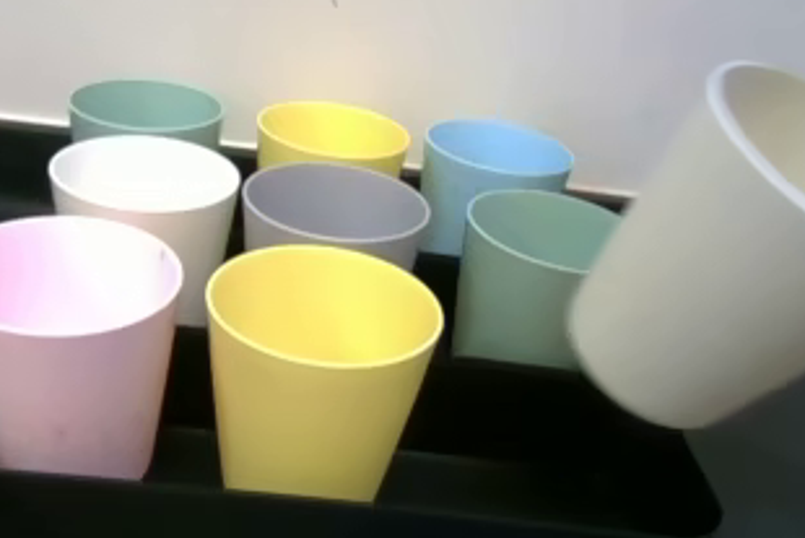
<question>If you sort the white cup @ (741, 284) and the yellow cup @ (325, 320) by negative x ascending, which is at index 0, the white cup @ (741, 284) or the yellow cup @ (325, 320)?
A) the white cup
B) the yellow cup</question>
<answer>A</answer>
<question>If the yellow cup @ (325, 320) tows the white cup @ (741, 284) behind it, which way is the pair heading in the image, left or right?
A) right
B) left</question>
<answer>B</answer>
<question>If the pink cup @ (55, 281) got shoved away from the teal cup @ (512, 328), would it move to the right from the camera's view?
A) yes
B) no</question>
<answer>B</answer>
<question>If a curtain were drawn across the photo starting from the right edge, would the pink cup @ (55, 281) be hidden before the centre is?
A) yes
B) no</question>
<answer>B</answer>
